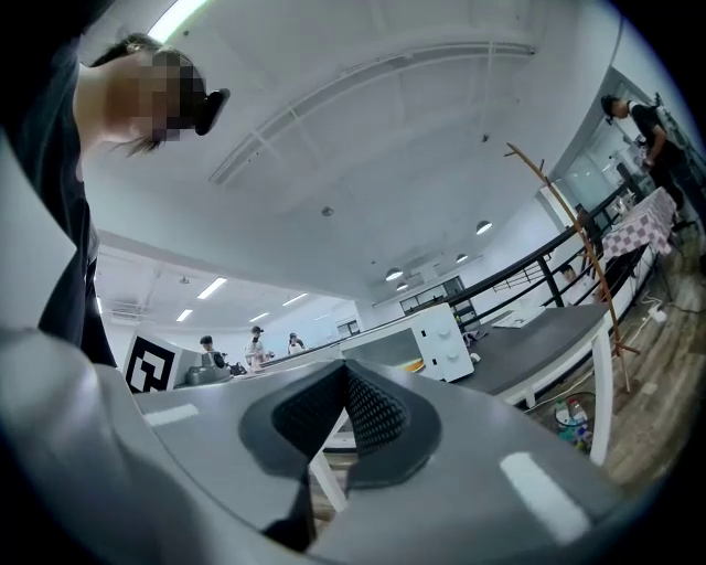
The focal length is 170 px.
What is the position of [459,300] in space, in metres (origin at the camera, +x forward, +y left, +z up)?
(1.118, -0.832, -0.152)

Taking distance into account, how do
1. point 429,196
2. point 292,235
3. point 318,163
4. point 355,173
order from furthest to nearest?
point 429,196
point 292,235
point 355,173
point 318,163

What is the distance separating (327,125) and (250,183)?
4.699 feet

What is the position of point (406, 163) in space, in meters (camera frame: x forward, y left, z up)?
(2.762, -1.121, 2.261)

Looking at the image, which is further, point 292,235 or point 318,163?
point 292,235

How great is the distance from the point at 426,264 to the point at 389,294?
182.0 centimetres

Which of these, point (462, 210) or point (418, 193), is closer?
point (418, 193)

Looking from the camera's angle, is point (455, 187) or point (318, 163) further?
point (455, 187)

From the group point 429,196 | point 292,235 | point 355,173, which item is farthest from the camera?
point 429,196

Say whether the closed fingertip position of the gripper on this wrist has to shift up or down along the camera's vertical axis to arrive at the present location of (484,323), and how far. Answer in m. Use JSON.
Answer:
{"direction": "down", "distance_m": 0.231}

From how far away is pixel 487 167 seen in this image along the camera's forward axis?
119.32 inches

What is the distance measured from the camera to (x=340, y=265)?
473.6 centimetres

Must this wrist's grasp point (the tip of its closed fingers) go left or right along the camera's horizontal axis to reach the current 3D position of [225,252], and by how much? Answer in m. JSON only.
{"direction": "left", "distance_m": 1.492}

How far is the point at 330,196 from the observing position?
9.877 feet

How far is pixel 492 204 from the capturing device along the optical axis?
3.994 meters

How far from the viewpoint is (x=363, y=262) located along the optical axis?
17.565 ft

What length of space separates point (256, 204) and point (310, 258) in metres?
1.509

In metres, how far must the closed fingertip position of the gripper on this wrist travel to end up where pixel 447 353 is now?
0.493

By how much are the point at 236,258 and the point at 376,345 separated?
2.000m

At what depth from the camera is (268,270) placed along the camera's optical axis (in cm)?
235.0

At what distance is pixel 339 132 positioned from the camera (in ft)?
6.475

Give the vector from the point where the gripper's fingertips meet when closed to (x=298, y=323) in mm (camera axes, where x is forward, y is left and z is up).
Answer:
(5517, 1750, -1466)

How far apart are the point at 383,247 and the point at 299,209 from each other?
9.519ft

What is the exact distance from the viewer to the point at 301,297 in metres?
5.532

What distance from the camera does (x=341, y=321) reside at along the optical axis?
548.8 centimetres

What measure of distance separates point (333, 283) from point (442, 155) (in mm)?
3790

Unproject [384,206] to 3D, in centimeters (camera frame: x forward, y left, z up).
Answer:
(365.9, -83.2, 171.3)
